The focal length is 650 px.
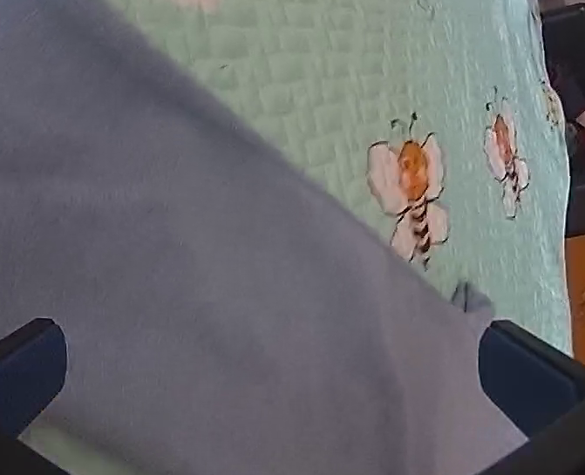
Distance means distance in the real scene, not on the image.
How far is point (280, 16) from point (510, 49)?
2.098ft

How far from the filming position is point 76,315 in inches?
7.49

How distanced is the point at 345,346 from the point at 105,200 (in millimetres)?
147

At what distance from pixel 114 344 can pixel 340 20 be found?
27.9 centimetres

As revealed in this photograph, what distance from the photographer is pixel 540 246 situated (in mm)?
817

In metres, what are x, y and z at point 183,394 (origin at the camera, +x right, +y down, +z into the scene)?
(-0.039, 0.057, 0.227)

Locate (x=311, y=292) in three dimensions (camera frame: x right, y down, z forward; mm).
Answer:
(9, 25, 292)

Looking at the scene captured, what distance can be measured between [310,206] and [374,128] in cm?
13.5

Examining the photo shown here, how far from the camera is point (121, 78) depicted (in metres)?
0.211

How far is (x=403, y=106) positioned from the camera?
0.469 meters

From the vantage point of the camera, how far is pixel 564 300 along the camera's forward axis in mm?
888

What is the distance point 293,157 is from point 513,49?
0.700 meters

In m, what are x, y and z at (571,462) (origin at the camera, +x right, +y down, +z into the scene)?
(0.034, 0.028, 0.071)

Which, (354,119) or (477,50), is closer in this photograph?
(354,119)

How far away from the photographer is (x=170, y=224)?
230mm

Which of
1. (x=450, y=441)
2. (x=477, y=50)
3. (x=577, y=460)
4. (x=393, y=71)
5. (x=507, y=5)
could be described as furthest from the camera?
(x=507, y=5)

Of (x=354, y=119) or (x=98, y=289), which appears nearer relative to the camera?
(x=98, y=289)

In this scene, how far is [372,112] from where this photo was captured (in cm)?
41.7

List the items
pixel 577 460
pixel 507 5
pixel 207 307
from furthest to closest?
pixel 507 5
pixel 207 307
pixel 577 460

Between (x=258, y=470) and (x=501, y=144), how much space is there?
58.5 centimetres

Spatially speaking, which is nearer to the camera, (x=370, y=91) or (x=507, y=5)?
(x=370, y=91)

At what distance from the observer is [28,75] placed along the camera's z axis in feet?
0.585

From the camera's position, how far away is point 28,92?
178 millimetres
